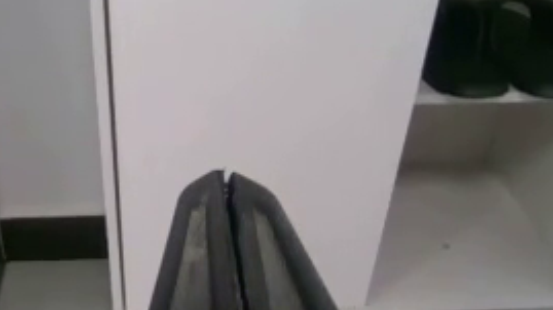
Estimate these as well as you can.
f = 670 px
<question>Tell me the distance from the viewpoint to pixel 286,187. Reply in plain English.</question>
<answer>From the lens, pixel 286,187 is about 701 millimetres away.</answer>
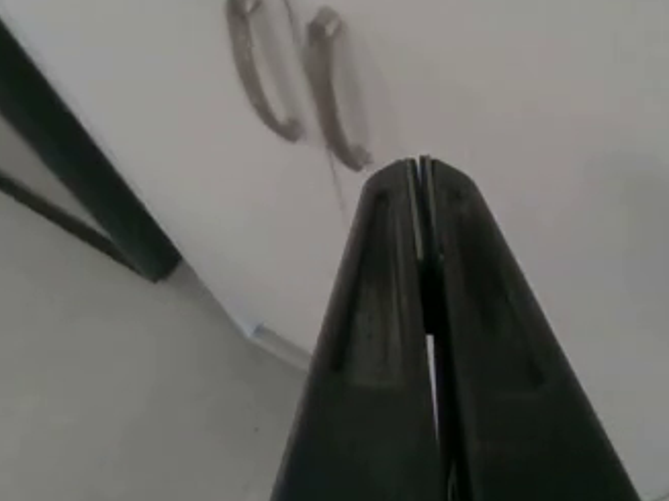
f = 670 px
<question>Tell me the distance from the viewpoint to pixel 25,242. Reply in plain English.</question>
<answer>From the lens, pixel 25,242 is about 1250 millimetres away.</answer>
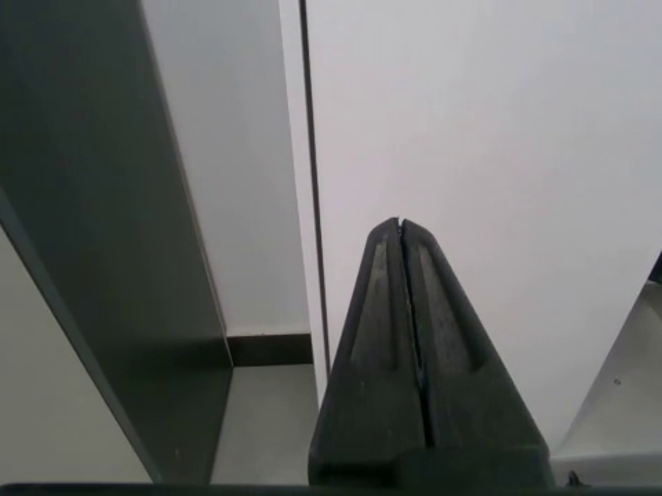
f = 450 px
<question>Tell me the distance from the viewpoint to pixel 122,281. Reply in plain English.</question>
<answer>From the lens, pixel 122,281 is about 467 millimetres away.</answer>
